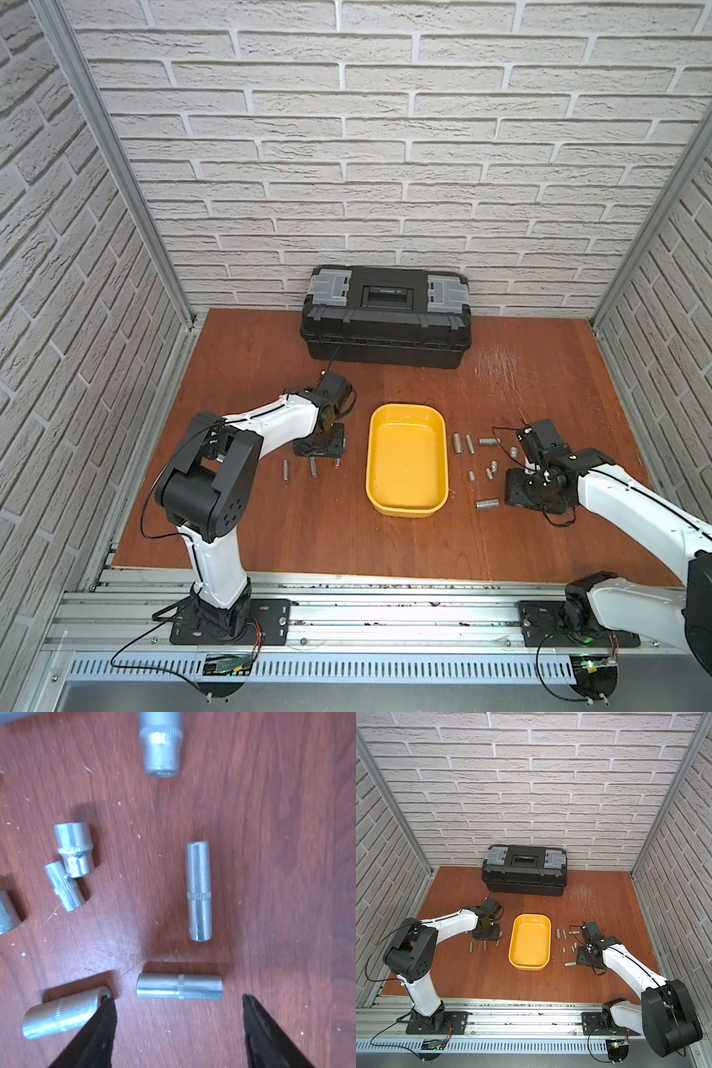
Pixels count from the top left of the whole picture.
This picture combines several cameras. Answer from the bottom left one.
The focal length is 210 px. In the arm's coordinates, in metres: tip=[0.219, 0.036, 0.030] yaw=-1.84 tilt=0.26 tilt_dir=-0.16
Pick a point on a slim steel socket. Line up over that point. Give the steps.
Slim steel socket: pixel (179, 987)
Going straight down, the gripper lands at: (186, 991)
Gap right in the image ≈ -0.003 m
Gap up in the image ≈ 0.002 m
Image right, in the arm's axes = (cos(yaw), sin(yaw)) = (cos(-1.84), sin(-1.84)) = (-0.266, -0.964)
Image up, in the arm's axes = (-sin(yaw), cos(yaw)) = (0.964, -0.266)
Move = gap right · image right + gap up · image up = -0.003 · (-0.266, -0.964) + 0.002 · (0.964, -0.266) = (0.003, 0.002) m
New position = tip + move = (0.219, 0.036) + (0.003, 0.002) = (0.222, 0.038) m
Length of the move = √(0.003² + 0.002²) = 0.004 m
Lined up before the move (within 0.02 m)? 0.004 < 0.02, so yes
